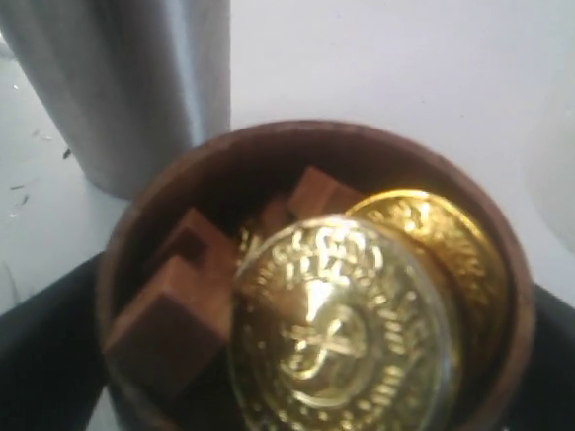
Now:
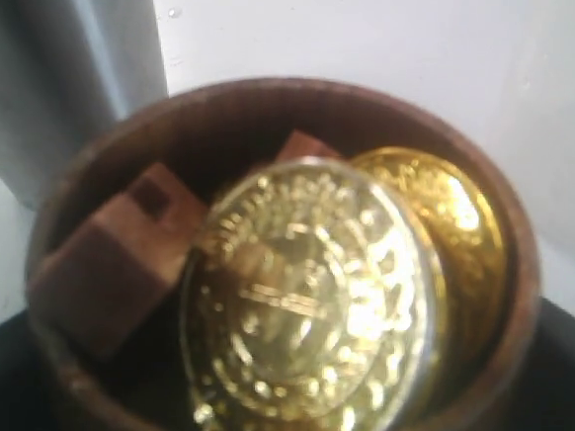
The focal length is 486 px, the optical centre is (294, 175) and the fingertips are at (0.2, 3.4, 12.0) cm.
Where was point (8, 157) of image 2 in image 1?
[90, 141]
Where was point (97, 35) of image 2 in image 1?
[184, 43]
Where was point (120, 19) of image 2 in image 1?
[205, 29]
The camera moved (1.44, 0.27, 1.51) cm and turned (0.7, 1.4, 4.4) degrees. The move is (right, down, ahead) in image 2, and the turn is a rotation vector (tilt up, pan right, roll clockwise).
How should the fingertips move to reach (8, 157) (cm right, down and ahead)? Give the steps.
In image 1: (90, 141)
Lens distortion: small
Without the rotation = (90, 141) rotated by (-0.7, -1.4, -4.4) degrees = (74, 163)
Shift in x = 74 − 8 = 66 px
Pixels from centre = 74 − 294 = -220 px
Depth = (focal length × move right − pixels from centre × move ahead) ÷ shift = (486 × 1.44 − (-220) × 1.51) ÷ 66 = (699.84 − (-332.2)) ÷ 66 = 1032.04 ÷ 66 = 15.6 cm
Right of the camera = (x − centre x) × depth ÷ focal length = (8 − 294) × 15.6 ÷ 486 = -9.2 cm
Down from the camera = (y − centre y) × depth ÷ focal length = (157 − 175) × 15.6 ÷ 486 = -0.6 cm
From the fingertips = (right, down, depth) − fingertips = (-9.2, -0.6, 15.6) − (0.2, 3.4, 12.0) = (-9.4, -4.0, 3.6) cm
Would closing now pinch that exact spot? no
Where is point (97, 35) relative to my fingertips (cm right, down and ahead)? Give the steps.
In image 1: (184, 43)
Lens distortion: small
Without the rotation = (184, 43) rotated by (-0.7, -1.4, -4.4) degrees = (162, 58)
Shift in x = 162 − 97 = 65 px
Pixels from centre = 162 − 294 = -132 px
Depth = (focal length × move right − pixels from centre × move ahead) ÷ shift = (486 × 1.44 − (-132) × 1.51) ÷ 65 = (699.84 − (-199.32)) ÷ 65 = 899.16 ÷ 65 = 13.8 cm
Right of the camera = (x − centre x) × depth ÷ focal length = (97 − 294) × 13.8 ÷ 486 = -5.6 cm
Down from the camera = (y − centre y) × depth ÷ focal length = (35 − 175) × 13.8 ÷ 486 = -4.0 cm
From the fingertips = (right, down, depth) − fingertips = (-5.6, -4.0, 13.8) − (0.2, 3.4, 12.0) = (-5.8, -7.4, 1.8) cm
Would closing now pinch that exact spot? no
